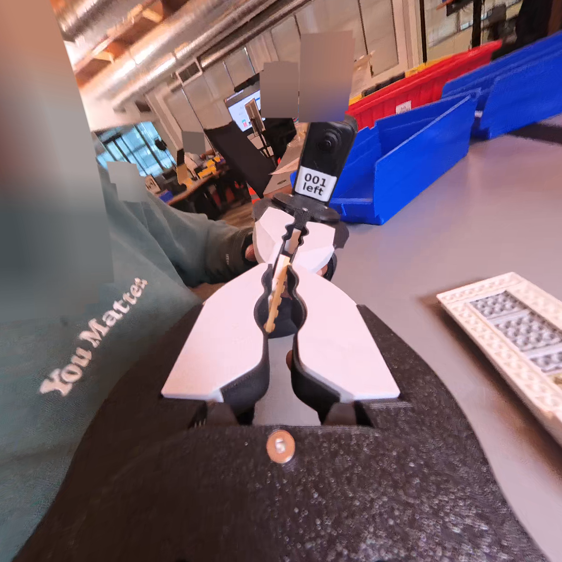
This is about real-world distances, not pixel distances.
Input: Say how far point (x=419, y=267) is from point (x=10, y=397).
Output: approximately 0.365 meters
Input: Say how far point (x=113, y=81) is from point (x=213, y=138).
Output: approximately 5.308 meters
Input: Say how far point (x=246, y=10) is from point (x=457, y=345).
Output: approximately 6.363 meters
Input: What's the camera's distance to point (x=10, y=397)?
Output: approximately 0.142 meters
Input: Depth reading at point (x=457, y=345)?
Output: approximately 0.194 meters
